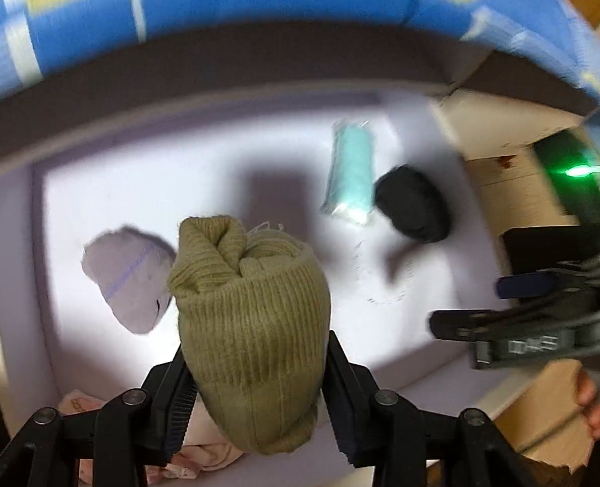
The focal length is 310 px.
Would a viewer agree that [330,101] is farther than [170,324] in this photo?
Yes

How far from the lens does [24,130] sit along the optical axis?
16.3cm

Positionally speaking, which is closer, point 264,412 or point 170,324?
point 264,412

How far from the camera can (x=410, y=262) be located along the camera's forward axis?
0.325 m

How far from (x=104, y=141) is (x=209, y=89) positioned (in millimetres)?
147

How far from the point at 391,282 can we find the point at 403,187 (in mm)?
101

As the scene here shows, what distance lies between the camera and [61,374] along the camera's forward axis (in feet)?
0.673

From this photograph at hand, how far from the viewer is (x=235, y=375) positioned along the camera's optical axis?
80 mm

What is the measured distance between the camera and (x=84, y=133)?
0.182 meters

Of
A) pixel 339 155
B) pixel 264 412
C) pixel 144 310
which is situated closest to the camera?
pixel 264 412

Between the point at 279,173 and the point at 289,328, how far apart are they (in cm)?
24.9

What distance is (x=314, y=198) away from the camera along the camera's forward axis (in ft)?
1.034

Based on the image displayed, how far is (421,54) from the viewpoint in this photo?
0.947 ft

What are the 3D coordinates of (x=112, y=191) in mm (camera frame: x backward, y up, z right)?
(-258, 53, -180)

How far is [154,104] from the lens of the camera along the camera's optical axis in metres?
0.198

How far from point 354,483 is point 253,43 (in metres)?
0.359

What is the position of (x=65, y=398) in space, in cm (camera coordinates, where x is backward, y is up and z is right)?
(-18.3, -13.2, -19.5)
